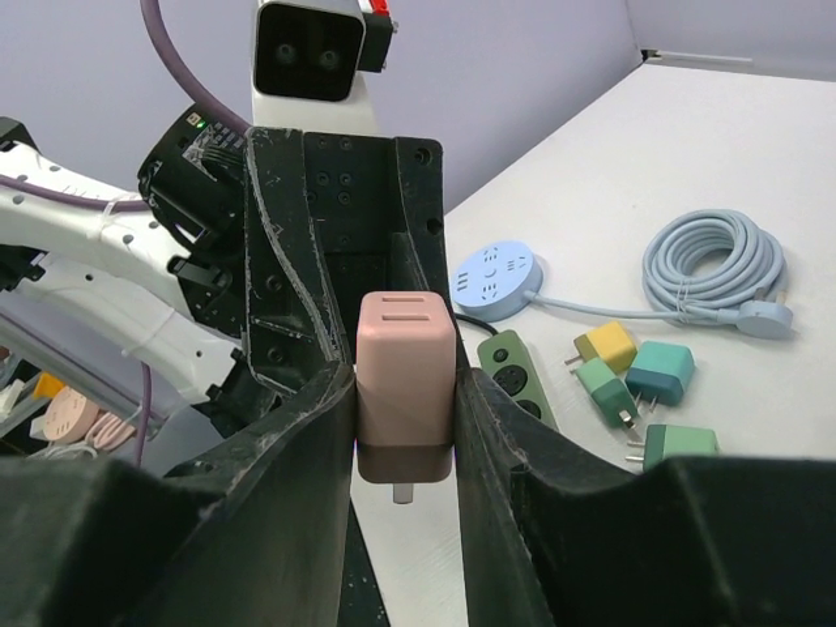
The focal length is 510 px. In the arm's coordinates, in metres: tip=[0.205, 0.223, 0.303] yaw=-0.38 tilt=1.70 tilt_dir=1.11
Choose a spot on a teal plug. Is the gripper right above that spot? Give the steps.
Teal plug: at (660, 375)
Going straight down, the gripper lands at: (406, 373)
Offset right in the picture ≈ 0.072 m
Offset up in the picture ≈ 0.174 m
Picture right, in the arm's axes = (cos(yaw), sin(yaw)) = (cos(-0.38), sin(-0.38)) = (0.929, -0.371)
Picture up, in the arm's axes = (-sin(yaw), cos(yaw)) = (0.371, 0.929)
Move = offset right · picture right + offset up · picture up = 0.072 · (0.929, -0.371) + 0.174 · (0.371, 0.929) = (0.131, 0.135) m
New position = tip + move = (0.205, 0.223) + (0.131, 0.135) = (0.336, 0.358) m
Length of the move = √(0.131² + 0.135²) = 0.188 m
Lined up (within 0.02 m)? 0.188 ≥ 0.02, so no
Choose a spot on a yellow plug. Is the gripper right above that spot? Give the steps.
Yellow plug: at (608, 342)
Going straight down, the gripper lands at: (406, 373)
Offset right in the picture ≈ 0.043 m
Offset up in the picture ≈ 0.226 m
Picture right, in the arm's axes = (cos(yaw), sin(yaw)) = (cos(-0.38), sin(-0.38)) = (0.929, -0.371)
Picture up, in the arm's axes = (-sin(yaw), cos(yaw)) = (0.371, 0.929)
Move = offset right · picture right + offset up · picture up = 0.043 · (0.929, -0.371) + 0.226 · (0.371, 0.929) = (0.124, 0.194) m
New position = tip + move = (0.205, 0.223) + (0.124, 0.194) = (0.329, 0.417) m
Length of the move = √(0.124² + 0.194²) = 0.230 m
Lined up (within 0.02 m)? 0.230 ≥ 0.02, so no
